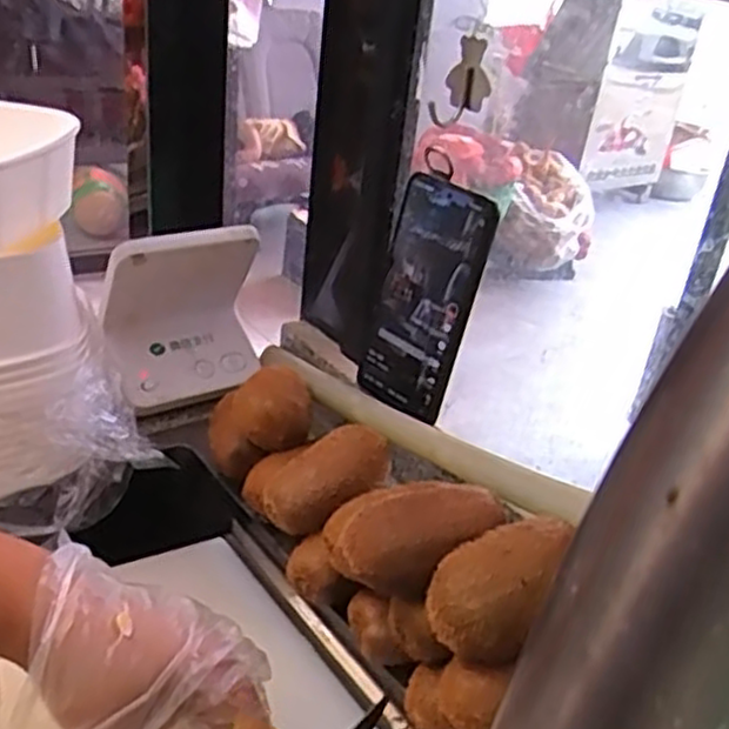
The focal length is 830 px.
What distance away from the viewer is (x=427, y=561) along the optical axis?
0.380m

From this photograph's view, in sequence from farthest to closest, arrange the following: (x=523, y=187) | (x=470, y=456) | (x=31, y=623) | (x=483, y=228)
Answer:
(x=523, y=187), (x=483, y=228), (x=470, y=456), (x=31, y=623)

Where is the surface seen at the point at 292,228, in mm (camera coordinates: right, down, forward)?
(-235, -442, 2703)

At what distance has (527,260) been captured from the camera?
9.219 ft

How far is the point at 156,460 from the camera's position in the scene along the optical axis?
1.900ft

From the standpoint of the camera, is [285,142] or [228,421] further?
[285,142]

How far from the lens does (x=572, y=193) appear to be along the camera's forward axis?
2813 mm

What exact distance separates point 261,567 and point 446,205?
0.870ft

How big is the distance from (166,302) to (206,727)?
0.363 metres

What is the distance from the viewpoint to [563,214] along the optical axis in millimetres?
2695

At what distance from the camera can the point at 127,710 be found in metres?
0.328

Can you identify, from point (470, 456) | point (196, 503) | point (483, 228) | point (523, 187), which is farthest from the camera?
point (523, 187)

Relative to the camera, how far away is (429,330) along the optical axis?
551 mm

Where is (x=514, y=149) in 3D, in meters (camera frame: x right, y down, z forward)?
(0.480, -0.686, 2.659)

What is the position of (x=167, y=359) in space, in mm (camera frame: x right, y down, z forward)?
(-152, -4, 639)

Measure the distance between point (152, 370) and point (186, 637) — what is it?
31.8 centimetres

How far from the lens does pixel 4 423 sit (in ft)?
1.668

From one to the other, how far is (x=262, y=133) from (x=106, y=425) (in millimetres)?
2426

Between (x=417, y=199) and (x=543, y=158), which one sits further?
(x=543, y=158)

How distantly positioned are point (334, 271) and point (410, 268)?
4.79 inches

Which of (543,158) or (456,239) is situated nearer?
(456,239)

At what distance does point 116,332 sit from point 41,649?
33.7 cm

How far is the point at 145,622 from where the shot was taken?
1.120 feet
